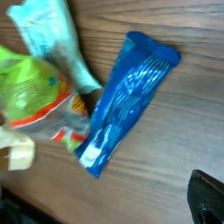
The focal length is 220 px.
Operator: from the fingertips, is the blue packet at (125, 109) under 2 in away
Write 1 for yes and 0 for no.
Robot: 0
